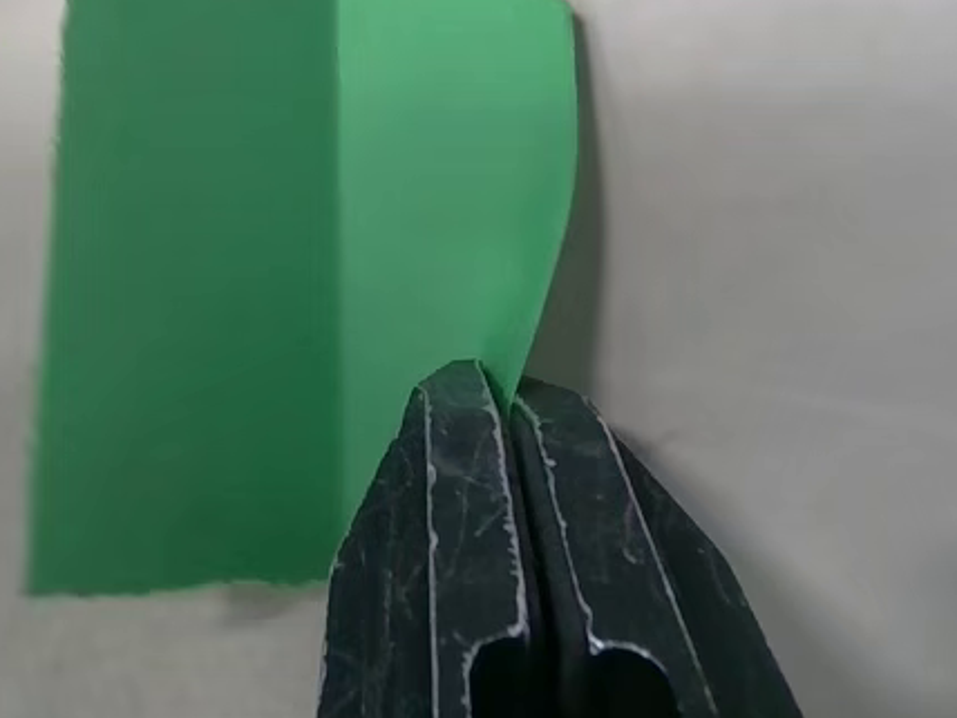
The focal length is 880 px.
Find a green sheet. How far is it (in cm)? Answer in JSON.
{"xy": [314, 175], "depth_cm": 11.3}
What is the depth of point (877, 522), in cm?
8.6
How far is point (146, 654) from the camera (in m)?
0.10
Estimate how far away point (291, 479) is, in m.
0.10
